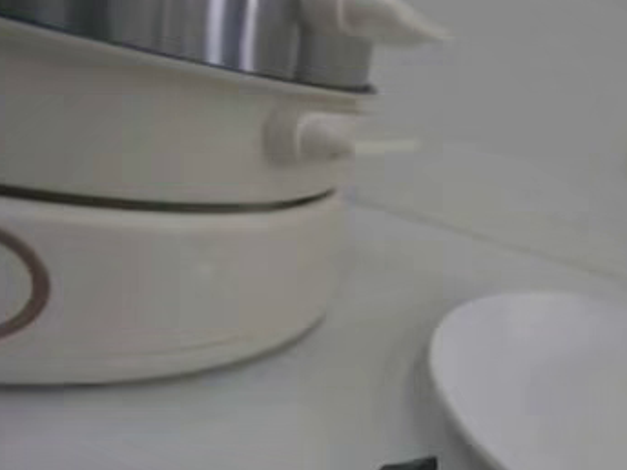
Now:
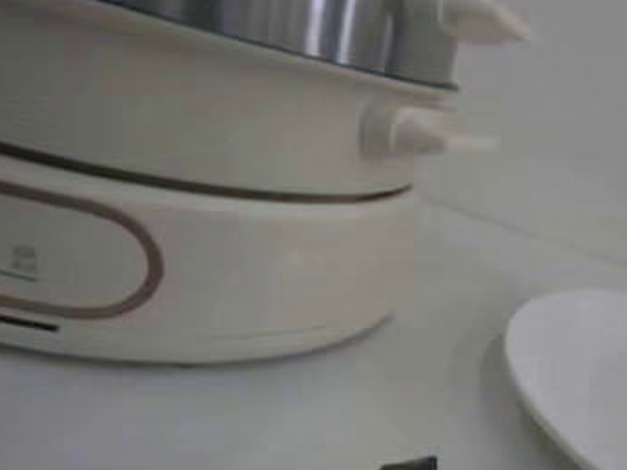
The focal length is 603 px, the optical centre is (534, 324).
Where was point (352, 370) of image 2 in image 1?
[273, 384]
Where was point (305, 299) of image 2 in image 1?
[216, 313]
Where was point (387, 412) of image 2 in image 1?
[307, 426]
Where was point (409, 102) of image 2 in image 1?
[318, 108]
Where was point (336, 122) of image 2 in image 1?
[238, 130]
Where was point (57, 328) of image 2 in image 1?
out of view
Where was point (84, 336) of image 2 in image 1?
out of view
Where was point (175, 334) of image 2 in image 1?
[72, 354]
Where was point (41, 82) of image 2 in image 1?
out of view
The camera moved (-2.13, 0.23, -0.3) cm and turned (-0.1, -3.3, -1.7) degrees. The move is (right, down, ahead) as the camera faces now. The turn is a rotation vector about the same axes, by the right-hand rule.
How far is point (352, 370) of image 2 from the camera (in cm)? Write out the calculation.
Match in image 1: (273, 384)
Lens distortion: small
Corrected for the turn = (273, 384) rotated by (0.1, 3.3, 1.7) degrees = (312, 374)
Shift in x = 312 - 352 = -40 px
Pixels from centre = 312 - 534 = -222 px
Depth = (focal length * move right - pixels from centre * move ahead) / shift = (603 * (-2.13) - (-222) * (-0.3)) / (-40) = (-1284.39 - 66.6) / (-40) = -1350.99 / (-40) = 33.8 cm
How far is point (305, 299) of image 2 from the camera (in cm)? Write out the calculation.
Match in image 1: (216, 313)
Lens distortion: small
Corrected for the turn = (216, 313) rotated by (0.1, 3.3, 1.7) degrees = (260, 304)
Shift in x = 260 - 305 = -45 px
Pixels from centre = 260 - 534 = -274 px
Depth = (focal length * move right - pixels from centre * move ahead) / shift = (603 * (-2.13) - (-274) * (-0.3)) / (-45) = (-1284.39 - 82.2) / (-45) = -1366.59 / (-45) = 30.4 cm
